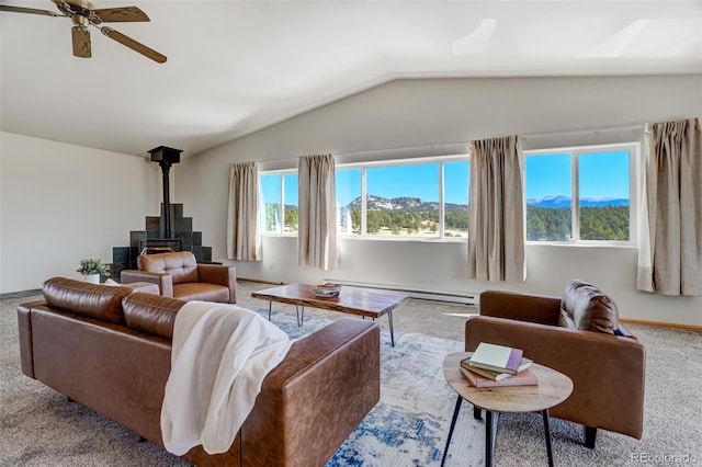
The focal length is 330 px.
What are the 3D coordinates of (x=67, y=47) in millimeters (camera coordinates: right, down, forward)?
(-2746, -1801, 3242)

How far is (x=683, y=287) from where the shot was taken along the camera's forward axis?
134 inches

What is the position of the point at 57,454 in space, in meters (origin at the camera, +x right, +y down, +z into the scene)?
(-1.41, 1.06, 1.61)

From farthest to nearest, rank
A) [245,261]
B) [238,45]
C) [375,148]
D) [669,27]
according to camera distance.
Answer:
[245,261]
[375,148]
[238,45]
[669,27]

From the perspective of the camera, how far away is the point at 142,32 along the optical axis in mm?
3123

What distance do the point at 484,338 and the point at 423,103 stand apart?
364cm

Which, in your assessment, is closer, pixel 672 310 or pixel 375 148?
pixel 672 310

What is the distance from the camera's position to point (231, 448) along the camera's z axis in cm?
124

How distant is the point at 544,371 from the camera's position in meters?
1.41

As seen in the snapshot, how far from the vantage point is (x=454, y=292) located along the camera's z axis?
14.8ft

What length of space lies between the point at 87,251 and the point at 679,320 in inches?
332

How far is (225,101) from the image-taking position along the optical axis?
471 centimetres

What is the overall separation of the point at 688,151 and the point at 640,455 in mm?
3282

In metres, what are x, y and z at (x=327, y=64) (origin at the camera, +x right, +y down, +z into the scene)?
(-0.29, -2.06, 4.08)

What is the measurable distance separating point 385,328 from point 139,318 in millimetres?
2507

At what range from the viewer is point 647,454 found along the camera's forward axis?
1.61 meters

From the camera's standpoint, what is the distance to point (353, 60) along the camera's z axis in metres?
4.08

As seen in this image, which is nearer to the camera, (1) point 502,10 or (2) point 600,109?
(1) point 502,10

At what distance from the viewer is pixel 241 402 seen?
44.7 inches

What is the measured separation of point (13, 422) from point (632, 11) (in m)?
5.01

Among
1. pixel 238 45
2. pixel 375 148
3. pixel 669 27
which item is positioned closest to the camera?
pixel 669 27

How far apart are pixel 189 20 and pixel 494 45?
2.95 meters

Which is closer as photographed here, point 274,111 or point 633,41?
point 633,41
